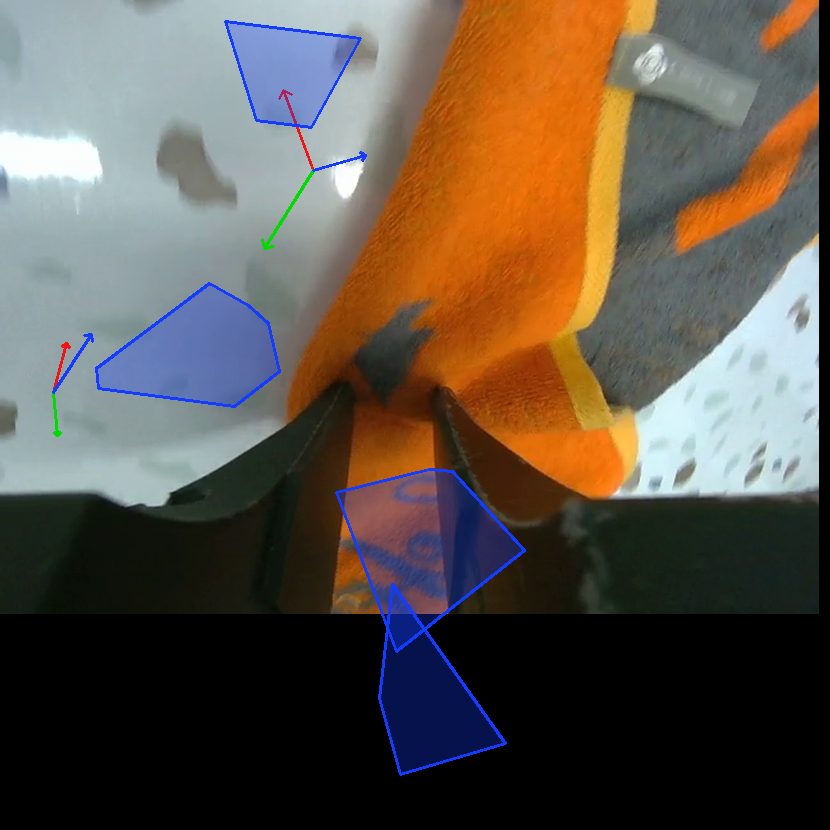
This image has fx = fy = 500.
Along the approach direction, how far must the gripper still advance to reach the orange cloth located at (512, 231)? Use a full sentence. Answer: Measured along the approach axis, the fingertips are short of the orange cloth located at (512, 231) by 2.5 centimeters.
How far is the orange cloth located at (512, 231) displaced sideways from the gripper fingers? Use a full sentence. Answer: Measured sideways from the fingers, the position of the orange cloth located at (512, 231) is 3.4 centimeters to the right.
